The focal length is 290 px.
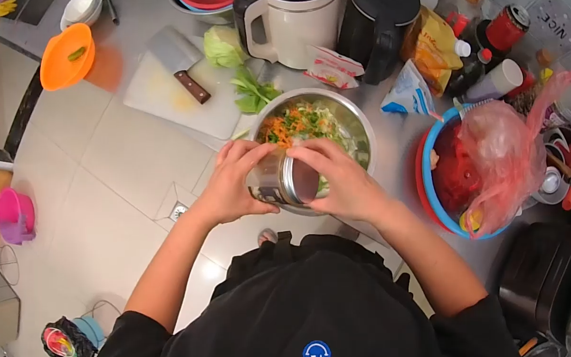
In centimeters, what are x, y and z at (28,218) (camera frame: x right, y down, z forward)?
(-178.6, 25.3, 143.5)

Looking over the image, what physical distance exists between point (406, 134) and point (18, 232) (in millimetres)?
2424

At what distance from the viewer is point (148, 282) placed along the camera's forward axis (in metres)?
0.359

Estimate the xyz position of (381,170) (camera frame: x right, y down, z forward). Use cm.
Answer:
(25.1, -2.4, 73.5)

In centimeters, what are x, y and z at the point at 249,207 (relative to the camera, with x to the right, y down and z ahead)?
(-5.3, 4.2, 42.9)

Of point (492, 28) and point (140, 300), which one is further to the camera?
point (492, 28)

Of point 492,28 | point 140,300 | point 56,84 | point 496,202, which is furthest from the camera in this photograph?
point 56,84

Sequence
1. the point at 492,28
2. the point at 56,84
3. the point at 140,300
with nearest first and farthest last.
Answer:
the point at 140,300, the point at 492,28, the point at 56,84

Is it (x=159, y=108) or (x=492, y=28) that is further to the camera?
(x=159, y=108)

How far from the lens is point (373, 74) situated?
520 mm

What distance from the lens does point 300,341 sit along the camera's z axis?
8.85 inches

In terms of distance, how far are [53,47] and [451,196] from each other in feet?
3.933

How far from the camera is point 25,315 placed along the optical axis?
159.9cm

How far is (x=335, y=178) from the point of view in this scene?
384mm

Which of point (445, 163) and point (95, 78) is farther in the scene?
point (95, 78)

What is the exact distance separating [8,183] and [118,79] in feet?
7.091

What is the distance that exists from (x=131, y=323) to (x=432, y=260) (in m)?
0.417

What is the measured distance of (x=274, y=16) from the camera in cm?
51.8

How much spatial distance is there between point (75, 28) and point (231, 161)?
2.734 ft

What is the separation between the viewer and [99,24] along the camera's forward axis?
75.8 centimetres

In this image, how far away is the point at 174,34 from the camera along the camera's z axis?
754 mm

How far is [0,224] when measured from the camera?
1.410 meters

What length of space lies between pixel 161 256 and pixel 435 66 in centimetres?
67.0
